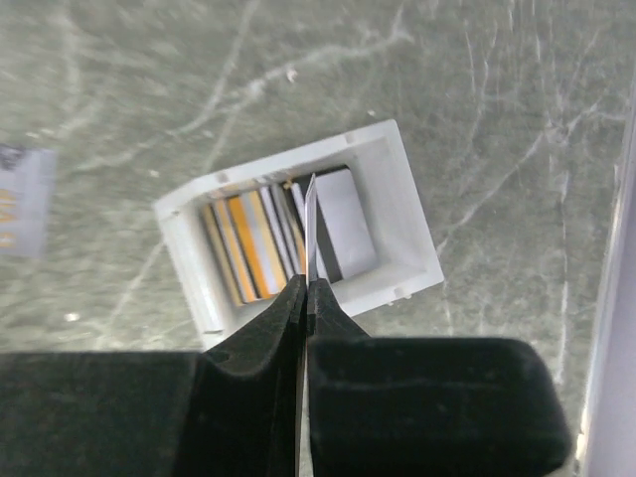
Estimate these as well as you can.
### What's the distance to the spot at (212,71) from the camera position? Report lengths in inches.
approximately 12.7 inches

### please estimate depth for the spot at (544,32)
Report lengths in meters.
approximately 0.375 meters

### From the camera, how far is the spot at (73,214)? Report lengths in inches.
approximately 12.1 inches

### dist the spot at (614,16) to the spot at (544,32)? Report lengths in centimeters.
approximately 8.2 centimeters

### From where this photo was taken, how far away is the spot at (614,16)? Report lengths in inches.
approximately 15.3 inches

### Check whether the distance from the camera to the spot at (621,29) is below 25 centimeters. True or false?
false

